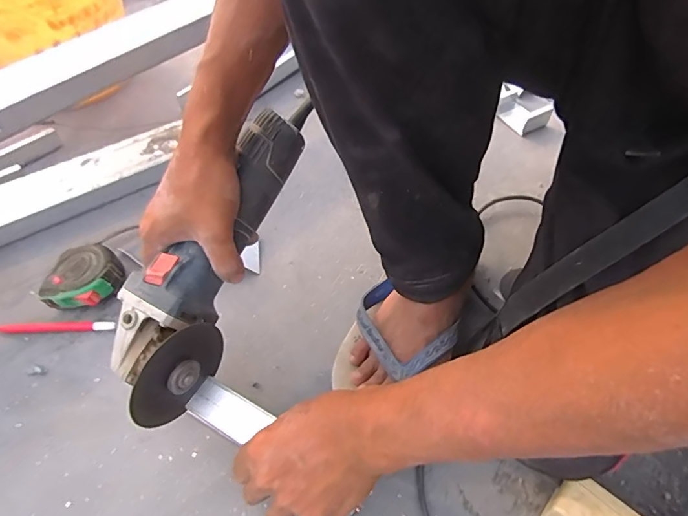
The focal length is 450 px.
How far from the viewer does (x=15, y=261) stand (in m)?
0.628

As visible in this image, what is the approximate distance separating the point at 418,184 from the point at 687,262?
176 millimetres

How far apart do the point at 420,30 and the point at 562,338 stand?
0.523ft

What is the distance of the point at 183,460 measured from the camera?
1.446 ft

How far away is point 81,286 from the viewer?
1.741 feet

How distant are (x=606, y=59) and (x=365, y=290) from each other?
13.39 inches

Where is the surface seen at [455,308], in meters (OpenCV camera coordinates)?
(0.118, 0.054, 0.472)

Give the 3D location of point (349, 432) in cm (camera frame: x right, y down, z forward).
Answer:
(0.4, 12.6, 32.6)

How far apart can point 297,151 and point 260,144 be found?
0.119 feet

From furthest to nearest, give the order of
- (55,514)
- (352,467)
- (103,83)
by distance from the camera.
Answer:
1. (103,83)
2. (55,514)
3. (352,467)

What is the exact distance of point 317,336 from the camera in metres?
0.519

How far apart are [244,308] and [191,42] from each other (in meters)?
0.367

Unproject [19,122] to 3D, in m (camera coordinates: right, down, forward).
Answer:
(-0.366, -0.153, 0.533)

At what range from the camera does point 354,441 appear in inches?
12.65

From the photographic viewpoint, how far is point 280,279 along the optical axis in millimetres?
576

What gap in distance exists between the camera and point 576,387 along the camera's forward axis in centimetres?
19.6

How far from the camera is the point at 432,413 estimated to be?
10.74 inches

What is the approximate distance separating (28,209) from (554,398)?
67.3 cm

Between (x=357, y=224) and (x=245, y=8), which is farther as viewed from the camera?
(x=357, y=224)

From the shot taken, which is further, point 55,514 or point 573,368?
point 55,514

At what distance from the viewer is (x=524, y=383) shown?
221 mm

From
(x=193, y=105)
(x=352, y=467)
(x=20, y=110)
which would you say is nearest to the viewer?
(x=352, y=467)

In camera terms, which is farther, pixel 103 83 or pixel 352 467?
pixel 103 83
